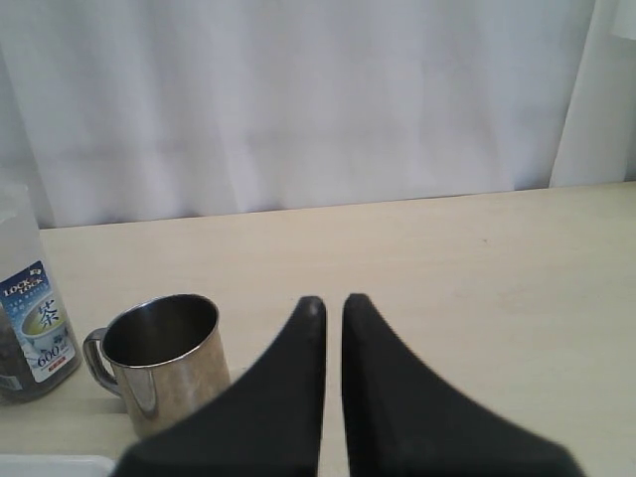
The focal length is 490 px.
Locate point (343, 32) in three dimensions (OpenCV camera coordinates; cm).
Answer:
(3.2, -23.0, 60.8)

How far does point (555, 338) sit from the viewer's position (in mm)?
425

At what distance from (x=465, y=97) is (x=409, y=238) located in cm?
20.4

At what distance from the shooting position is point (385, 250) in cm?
58.5

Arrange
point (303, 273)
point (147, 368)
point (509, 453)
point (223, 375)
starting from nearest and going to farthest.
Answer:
point (509, 453)
point (147, 368)
point (223, 375)
point (303, 273)

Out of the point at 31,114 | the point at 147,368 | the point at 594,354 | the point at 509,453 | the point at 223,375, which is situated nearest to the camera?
the point at 509,453

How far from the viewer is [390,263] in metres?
0.558

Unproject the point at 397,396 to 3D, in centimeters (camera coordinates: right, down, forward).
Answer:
(1.2, 2.6, 7.1)

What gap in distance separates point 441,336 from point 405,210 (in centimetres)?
26.9

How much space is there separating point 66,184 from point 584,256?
681mm

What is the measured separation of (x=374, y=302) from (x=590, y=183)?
424 millimetres

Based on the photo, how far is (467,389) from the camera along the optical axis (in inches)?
15.03

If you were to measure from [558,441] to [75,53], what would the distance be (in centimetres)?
66.0

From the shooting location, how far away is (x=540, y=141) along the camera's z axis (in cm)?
68.2

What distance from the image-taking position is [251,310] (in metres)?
0.499

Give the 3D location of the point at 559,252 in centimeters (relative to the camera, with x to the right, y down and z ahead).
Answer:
(27.0, 3.8, 55.0)

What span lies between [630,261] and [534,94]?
249 millimetres

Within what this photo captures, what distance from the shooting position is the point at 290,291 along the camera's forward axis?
20.63 inches

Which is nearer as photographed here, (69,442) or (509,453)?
(509,453)

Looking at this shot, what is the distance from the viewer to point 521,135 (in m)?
0.674

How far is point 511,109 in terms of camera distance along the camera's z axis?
656mm

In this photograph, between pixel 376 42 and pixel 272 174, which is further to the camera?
pixel 272 174
